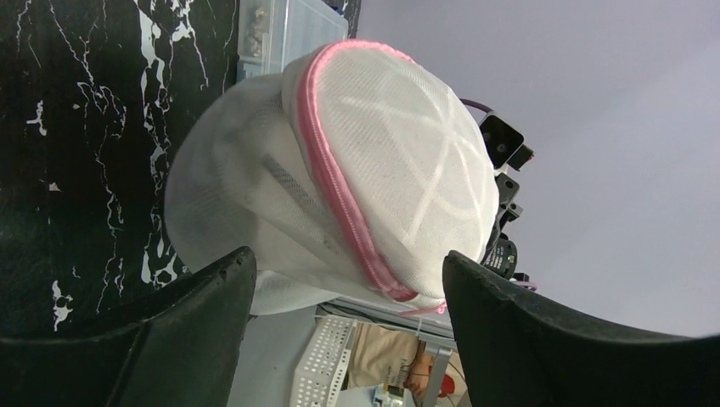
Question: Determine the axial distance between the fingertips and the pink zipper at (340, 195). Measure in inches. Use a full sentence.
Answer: Moving straight along its axis, the tool tip reaches the level of the pink zipper at (340, 195) after 0.5 in.

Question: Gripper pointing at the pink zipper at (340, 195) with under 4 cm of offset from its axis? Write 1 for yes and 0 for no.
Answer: 1

